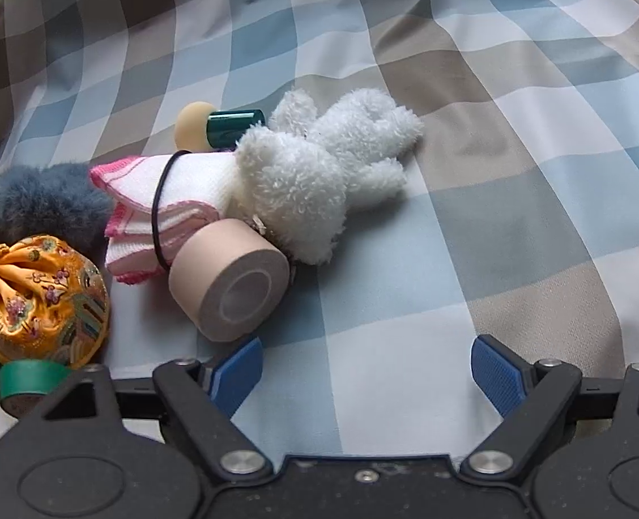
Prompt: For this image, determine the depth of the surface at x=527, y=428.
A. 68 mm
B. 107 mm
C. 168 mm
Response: A

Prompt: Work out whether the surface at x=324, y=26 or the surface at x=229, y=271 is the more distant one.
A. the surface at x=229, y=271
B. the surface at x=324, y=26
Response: B

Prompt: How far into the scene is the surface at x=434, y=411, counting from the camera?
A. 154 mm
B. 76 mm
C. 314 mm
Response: A

